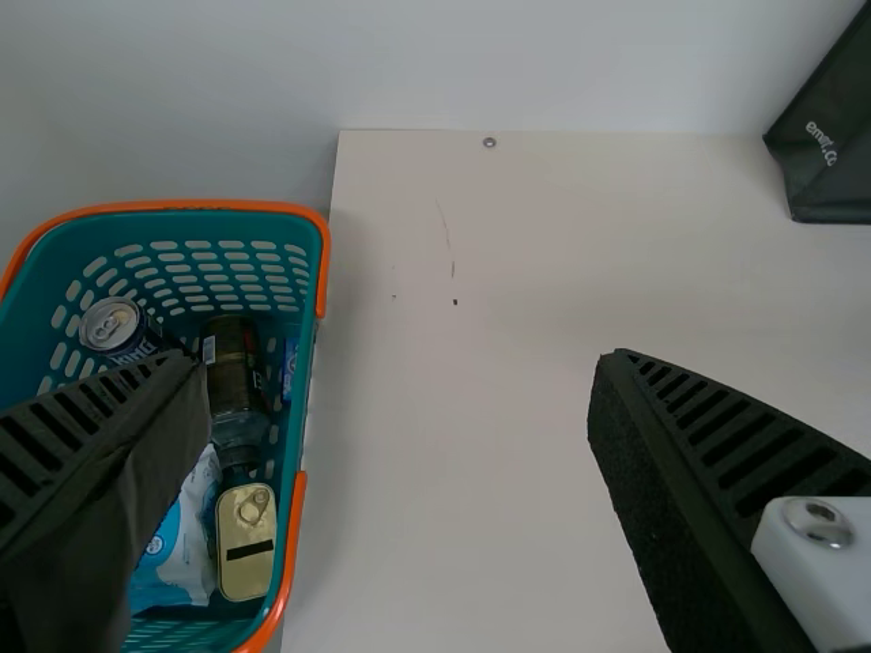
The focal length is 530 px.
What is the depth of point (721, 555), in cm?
6.7
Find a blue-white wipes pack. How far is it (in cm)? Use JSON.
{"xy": [173, 574], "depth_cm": 47.4}
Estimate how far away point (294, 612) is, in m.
0.384
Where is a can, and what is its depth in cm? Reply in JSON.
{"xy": [116, 329], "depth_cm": 47.4}
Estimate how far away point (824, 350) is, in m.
0.487
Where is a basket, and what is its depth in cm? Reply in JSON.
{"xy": [192, 259], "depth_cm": 55.5}
